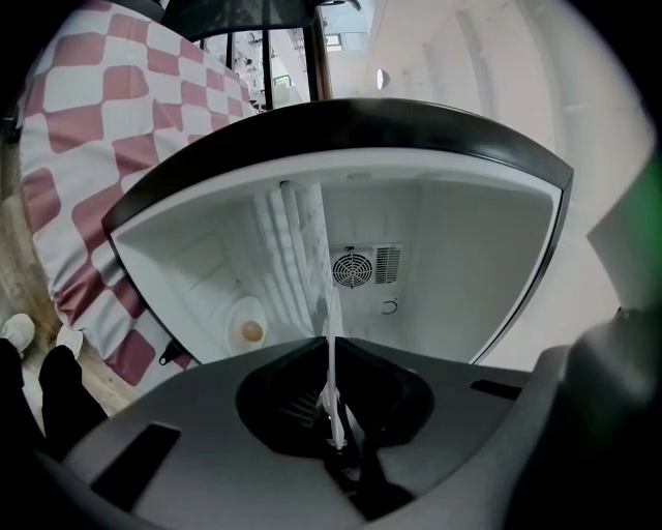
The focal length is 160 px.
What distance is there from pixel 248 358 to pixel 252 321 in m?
0.29

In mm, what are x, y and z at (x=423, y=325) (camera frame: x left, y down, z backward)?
(-180, 120, -264)

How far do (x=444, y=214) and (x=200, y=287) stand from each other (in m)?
0.40

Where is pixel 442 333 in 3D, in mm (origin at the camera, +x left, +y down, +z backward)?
(-176, 111, -204)

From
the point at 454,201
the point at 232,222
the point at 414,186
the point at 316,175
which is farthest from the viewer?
the point at 232,222

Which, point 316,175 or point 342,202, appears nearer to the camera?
point 316,175

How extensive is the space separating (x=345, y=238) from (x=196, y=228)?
25.7 cm

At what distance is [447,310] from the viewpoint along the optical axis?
0.642 ft

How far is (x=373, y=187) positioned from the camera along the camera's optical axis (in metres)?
0.24

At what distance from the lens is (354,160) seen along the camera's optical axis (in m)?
0.06

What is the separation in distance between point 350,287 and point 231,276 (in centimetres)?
25.1

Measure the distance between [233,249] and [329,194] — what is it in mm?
224

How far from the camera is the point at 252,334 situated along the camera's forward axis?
0.999ft

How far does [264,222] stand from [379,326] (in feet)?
1.18

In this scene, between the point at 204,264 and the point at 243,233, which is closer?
the point at 204,264

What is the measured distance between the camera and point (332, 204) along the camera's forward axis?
25.6cm

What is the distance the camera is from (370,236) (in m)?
0.28

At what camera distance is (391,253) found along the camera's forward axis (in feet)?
0.96

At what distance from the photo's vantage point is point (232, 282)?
0.29 m

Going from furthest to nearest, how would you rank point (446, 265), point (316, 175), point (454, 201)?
point (446, 265), point (454, 201), point (316, 175)

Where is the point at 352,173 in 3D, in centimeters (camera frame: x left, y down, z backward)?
(-1.0, -4.3, -6.8)

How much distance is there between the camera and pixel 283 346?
8.6cm

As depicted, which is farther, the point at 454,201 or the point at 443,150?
the point at 454,201
